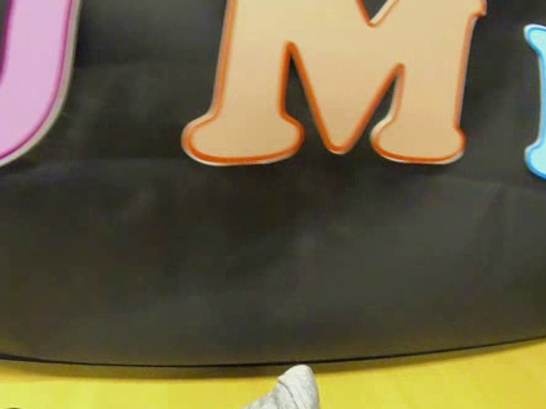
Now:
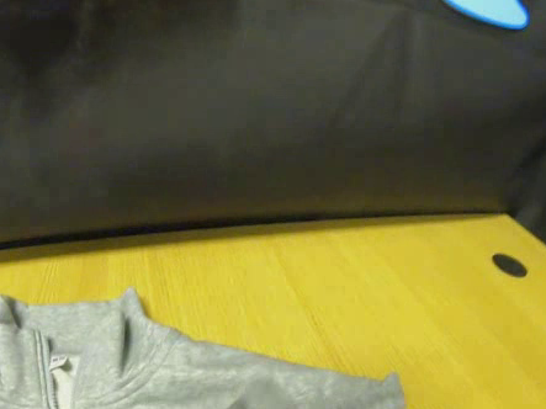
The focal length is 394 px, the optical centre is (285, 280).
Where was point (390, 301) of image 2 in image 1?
out of view
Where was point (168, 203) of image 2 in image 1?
[322, 342]
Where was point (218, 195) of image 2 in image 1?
[359, 337]
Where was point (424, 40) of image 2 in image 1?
[514, 211]
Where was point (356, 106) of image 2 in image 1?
[463, 270]
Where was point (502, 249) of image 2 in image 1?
out of view
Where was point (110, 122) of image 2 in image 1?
[289, 283]
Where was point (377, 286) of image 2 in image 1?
[473, 406]
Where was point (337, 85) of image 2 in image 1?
[450, 256]
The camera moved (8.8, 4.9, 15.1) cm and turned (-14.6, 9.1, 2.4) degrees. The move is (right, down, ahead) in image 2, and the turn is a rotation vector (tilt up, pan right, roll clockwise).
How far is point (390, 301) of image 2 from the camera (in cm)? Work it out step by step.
Match in image 1: out of view, so can't triangulate
Depth by eye: about 35.9 cm
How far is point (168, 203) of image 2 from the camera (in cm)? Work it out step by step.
Match in image 1: (322, 342)
Lens distortion: too large to triangulate
Depth by eye: about 38.9 cm
